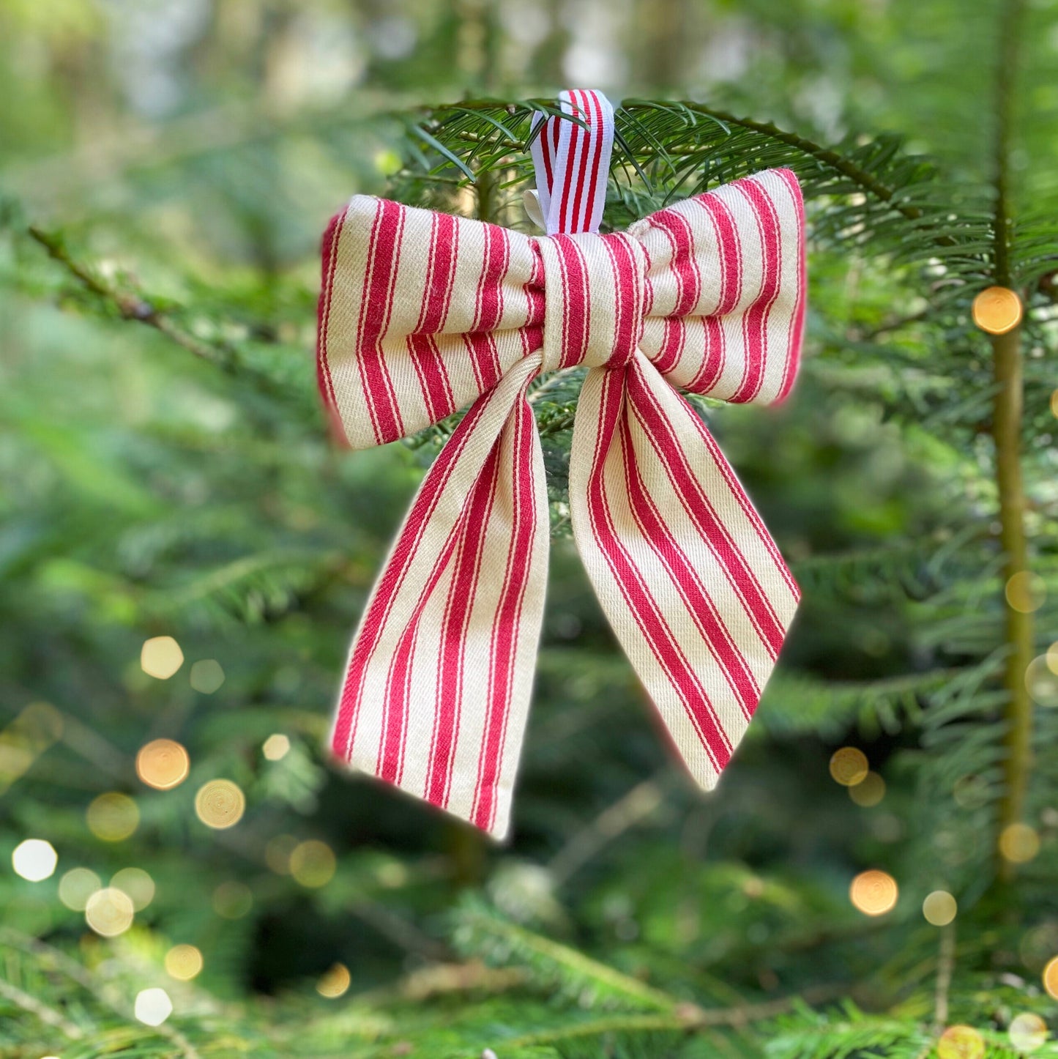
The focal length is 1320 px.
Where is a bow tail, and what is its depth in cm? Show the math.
Position in the image: (459, 622)
Opposite edges: (420, 795), (518, 363)
Size in pixels = √((518 - 420)² + (795 - 363)²) = 443 px
Physical size ≈ 9.9 cm
Depth = focal length · physical size / size in pixels = 1320 · 9.9 / 443 = 29.5 cm
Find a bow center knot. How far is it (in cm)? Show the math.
Position in the image: (592, 299)
Opposite edges: (587, 365), (597, 234)
Size in pixels = √((597 - 587)² + (365 - 234)²) = 131 px
Physical size ≈ 2.8 cm
Depth = focal length · physical size / size in pixels = 1320 · 2.8 / 131 = 28.2 cm
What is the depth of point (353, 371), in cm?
28.5
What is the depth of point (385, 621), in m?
0.293
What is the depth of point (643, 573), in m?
0.305
